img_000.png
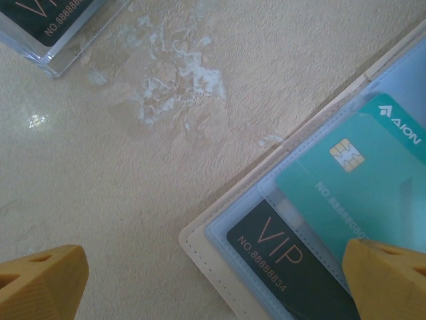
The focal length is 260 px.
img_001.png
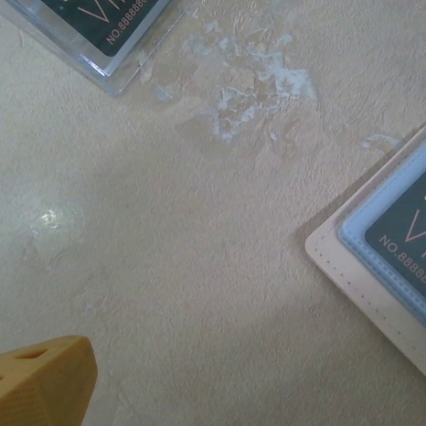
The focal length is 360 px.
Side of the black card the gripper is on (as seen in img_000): left
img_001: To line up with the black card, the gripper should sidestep left.
